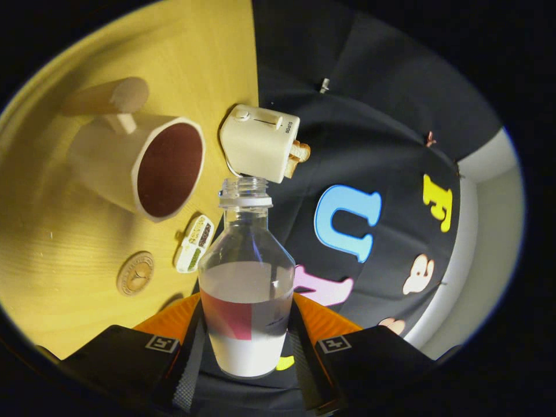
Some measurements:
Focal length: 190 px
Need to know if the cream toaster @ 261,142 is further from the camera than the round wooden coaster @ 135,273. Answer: Yes.
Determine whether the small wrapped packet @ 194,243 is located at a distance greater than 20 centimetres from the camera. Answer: Yes.
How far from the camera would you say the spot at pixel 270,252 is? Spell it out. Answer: Ten centimetres.
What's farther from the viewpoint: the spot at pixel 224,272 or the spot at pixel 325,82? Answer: The spot at pixel 325,82.
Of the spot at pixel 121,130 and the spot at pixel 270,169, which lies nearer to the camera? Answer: The spot at pixel 121,130.
